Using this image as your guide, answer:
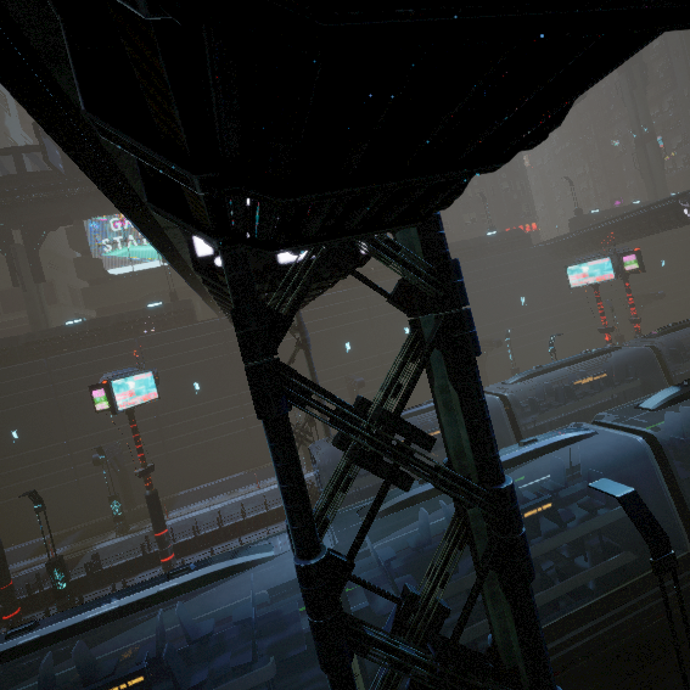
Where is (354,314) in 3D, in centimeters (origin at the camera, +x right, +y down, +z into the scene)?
(80, -263, 3271)

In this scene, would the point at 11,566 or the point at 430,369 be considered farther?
the point at 11,566

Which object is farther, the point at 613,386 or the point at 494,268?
the point at 494,268

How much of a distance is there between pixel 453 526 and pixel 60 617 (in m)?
7.37

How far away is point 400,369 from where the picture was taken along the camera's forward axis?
238 inches

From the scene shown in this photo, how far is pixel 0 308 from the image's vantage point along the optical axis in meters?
39.3

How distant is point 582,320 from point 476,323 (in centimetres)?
1152

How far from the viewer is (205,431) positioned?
2977 centimetres

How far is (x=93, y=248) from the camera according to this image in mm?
37213

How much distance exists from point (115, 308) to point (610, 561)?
42827 mm

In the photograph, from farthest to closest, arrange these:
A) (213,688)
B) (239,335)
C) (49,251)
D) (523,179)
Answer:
(523,179) > (49,251) > (213,688) > (239,335)

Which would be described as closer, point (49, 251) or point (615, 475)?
point (615, 475)

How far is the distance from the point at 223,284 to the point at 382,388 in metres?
3.13

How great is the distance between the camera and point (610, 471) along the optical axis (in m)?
10.7

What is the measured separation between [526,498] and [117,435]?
1114 inches

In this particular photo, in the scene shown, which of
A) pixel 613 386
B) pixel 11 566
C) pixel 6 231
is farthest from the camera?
pixel 6 231

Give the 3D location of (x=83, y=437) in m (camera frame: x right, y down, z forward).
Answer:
(-18.61, 6.51, 27.77)

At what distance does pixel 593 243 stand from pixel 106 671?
1528 inches

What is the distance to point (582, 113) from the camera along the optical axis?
70.4 m

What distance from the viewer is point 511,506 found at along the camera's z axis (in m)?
5.14

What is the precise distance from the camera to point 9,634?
23.3 ft

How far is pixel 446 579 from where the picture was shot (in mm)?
6136

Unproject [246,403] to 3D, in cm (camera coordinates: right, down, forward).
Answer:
(-774, 451, 3063)
